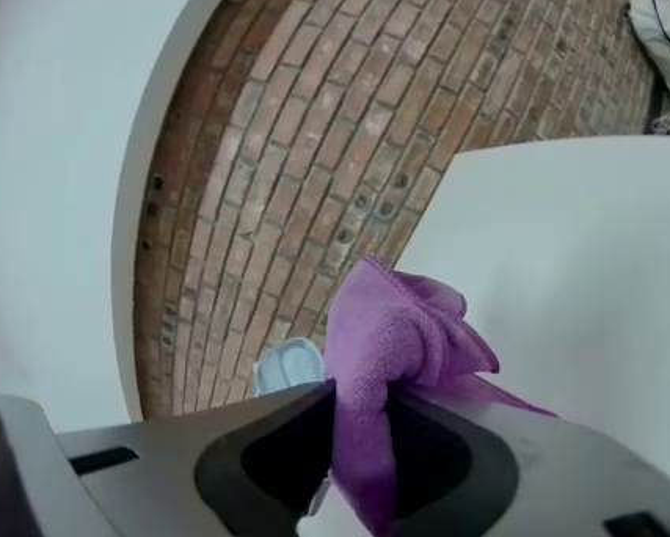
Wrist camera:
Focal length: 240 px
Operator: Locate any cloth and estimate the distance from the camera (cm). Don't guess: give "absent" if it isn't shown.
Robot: 393,338, 9.7 centimetres
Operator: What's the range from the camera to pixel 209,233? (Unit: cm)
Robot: approximately 60.0 centimetres
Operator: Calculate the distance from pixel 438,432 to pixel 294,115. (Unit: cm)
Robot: approximately 60.3 centimetres
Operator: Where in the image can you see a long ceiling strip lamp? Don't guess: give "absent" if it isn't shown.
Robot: absent
